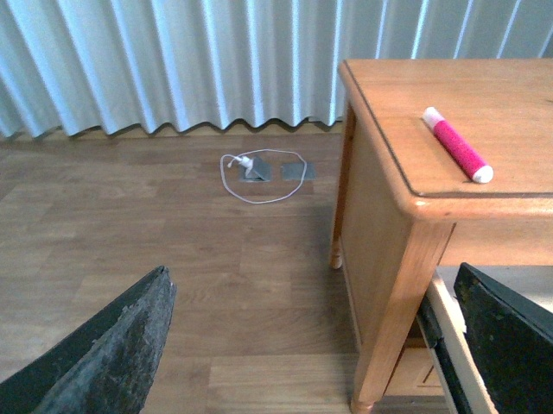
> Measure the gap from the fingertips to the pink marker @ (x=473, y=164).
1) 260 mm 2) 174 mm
1)
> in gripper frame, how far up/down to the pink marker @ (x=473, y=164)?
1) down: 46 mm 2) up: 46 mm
1)
